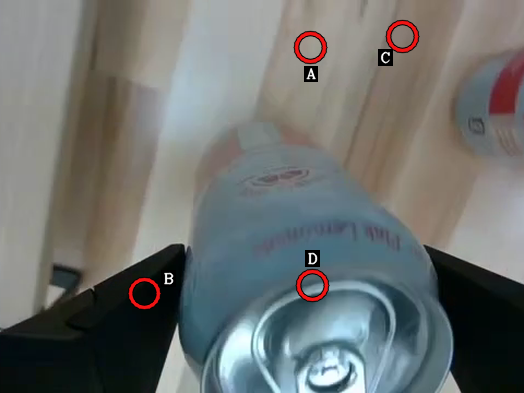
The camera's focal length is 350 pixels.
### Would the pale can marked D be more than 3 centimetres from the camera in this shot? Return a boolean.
True

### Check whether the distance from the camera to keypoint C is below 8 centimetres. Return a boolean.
False

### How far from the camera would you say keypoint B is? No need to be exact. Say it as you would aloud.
Eight centimetres

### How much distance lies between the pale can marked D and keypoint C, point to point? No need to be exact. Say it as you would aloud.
Sixteen centimetres

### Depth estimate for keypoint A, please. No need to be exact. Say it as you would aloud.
Eighteen centimetres

